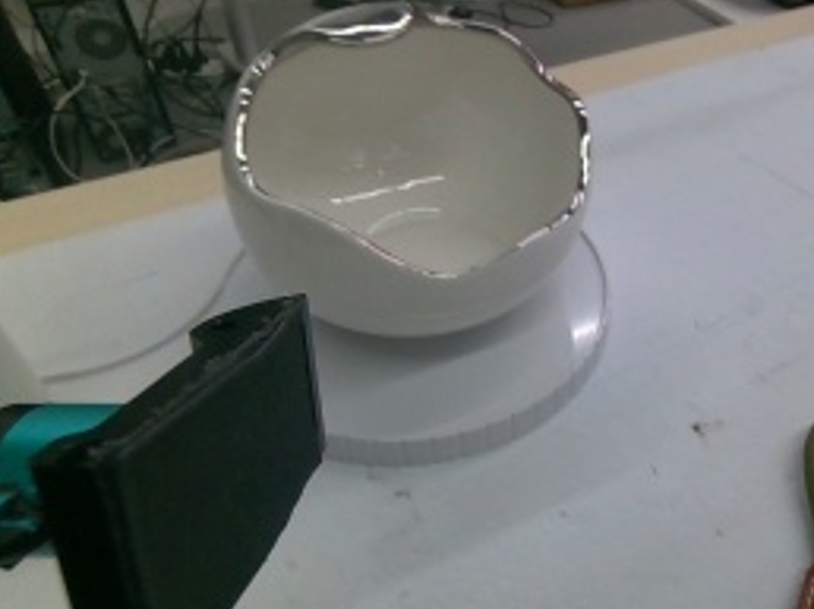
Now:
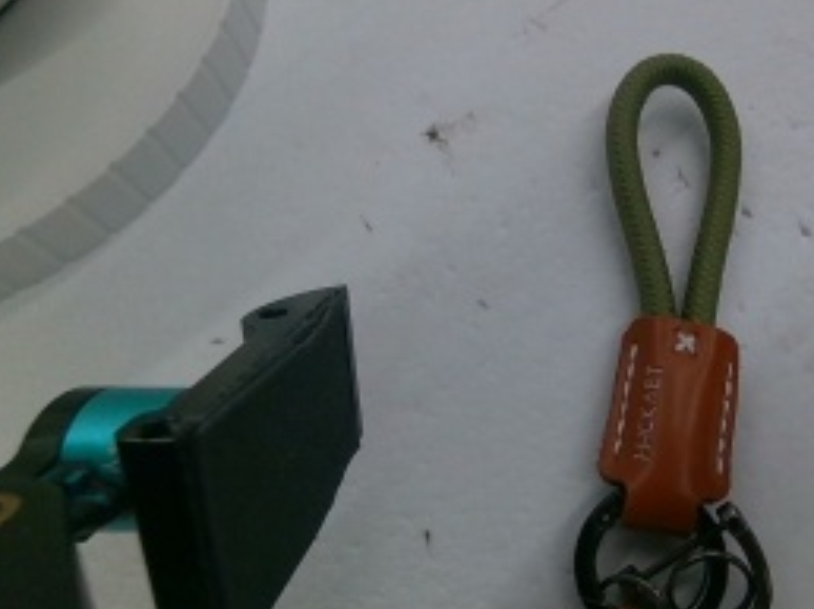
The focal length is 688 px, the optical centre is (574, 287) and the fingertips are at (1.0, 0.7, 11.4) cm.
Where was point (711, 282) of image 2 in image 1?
out of view
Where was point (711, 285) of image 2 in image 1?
out of view
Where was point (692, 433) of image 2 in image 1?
out of view
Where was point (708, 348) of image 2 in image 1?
out of view
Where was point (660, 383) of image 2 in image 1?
out of view
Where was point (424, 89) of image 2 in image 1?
[693, 401]
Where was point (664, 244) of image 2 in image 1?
out of view
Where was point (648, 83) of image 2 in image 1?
out of view
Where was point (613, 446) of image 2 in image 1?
out of view
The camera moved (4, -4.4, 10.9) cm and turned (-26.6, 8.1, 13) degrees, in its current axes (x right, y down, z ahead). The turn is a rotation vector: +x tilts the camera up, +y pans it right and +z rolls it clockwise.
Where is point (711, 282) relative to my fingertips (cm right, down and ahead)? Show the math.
In image 1: out of view, so can't triangulate
Estimated depth ≈ 14.4 cm
Right of the camera = (x − centre x) × depth ÷ focal length = (711 − 574) × 14.4 ÷ 688 = 2.9 cm
Down from the camera = (y − centre y) × depth ÷ focal length = (282 − 287) × 14.4 ÷ 688 = -0.1 cm
Offset = (right, down, depth) − fingertips = (2.9, -0.1, 14.4) − (1.0, 0.7, 11.4) = (1.9, -0.8, 3.0) cm
Between the fingers? no
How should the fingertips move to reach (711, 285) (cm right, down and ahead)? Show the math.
In image 1: out of view, so can't triangulate
Estimated depth ≈ 14.4 cm
Right of the camera = (x − centre x) × depth ÷ focal length = (711 − 574) × 14.4 ÷ 688 = 2.9 cm
Down from the camera = (y − centre y) × depth ÷ focal length = (285 − 287) × 14.4 ÷ 688 = 0.0 cm
Offset = (right, down, depth) − fingertips = (2.9, 0.0, 14.4) − (1.0, 0.7, 11.4) = (1.9, -0.7, 3.0) cm
Between the fingers? no
